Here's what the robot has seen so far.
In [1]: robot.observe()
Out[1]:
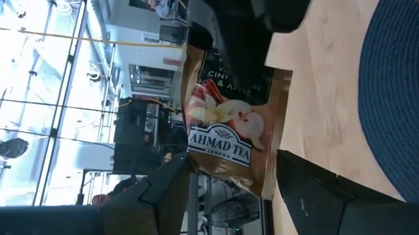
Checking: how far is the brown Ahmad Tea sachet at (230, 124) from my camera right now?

0.11 m

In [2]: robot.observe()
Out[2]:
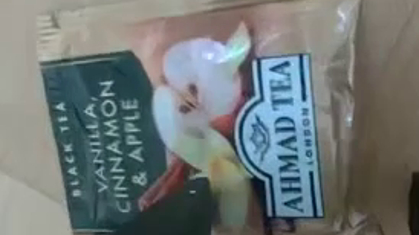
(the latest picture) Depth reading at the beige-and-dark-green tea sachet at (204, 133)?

0.10 m

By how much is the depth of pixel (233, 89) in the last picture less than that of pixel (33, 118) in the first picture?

3.15 m

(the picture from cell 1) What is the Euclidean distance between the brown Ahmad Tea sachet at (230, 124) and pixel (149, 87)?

5.40 m

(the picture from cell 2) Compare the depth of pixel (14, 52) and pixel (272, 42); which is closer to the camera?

pixel (272, 42)

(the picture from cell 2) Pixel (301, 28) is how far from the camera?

0.09 m

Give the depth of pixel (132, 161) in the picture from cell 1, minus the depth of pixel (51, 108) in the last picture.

2.63 m

